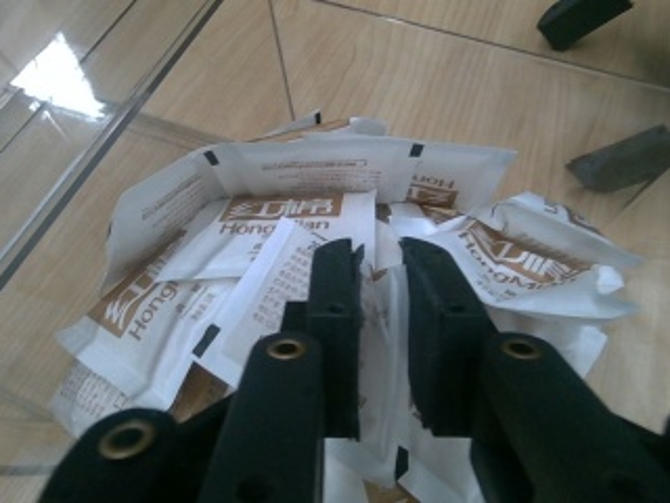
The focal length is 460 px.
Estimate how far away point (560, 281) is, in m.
0.121
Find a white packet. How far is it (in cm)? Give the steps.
Position in the image: (539, 223)
Endpoints: (553, 254), (571, 209)
Span in the image = √((571 - 553)² + (254 - 209)²) = 48 px
True span ≈ 1.5 cm
Depth = focal length × true span / span in the image = 460 × 1.5 / 48 = 14.4 cm
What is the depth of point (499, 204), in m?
0.138
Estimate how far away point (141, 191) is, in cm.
13.6
